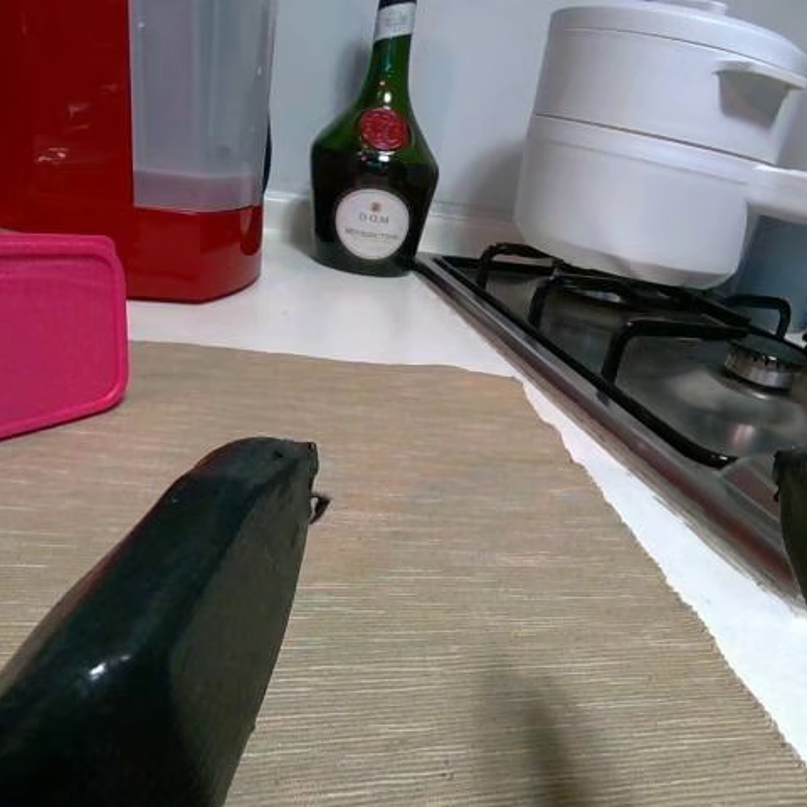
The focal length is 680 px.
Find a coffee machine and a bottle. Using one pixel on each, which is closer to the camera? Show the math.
Coffee machine: at (120, 110), depth ≈ 34.7 cm
Bottle: at (374, 172), depth ≈ 51.7 cm
Depths: 34.7 < 51.7
Closer to the camera: coffee machine
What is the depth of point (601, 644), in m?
0.184
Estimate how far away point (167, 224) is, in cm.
37.9
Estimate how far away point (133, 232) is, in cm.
37.3
